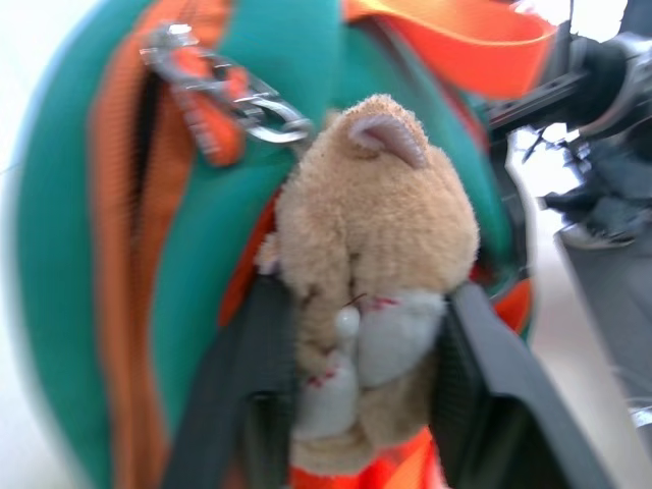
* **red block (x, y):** Not in this picture.
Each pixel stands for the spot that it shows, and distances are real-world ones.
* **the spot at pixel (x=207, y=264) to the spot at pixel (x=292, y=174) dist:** 1.0 inches.
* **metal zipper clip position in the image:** (x=256, y=107)
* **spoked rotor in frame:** NO.
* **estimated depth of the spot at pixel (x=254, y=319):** 2.7 inches.
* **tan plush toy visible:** YES.
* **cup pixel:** Not in this picture.
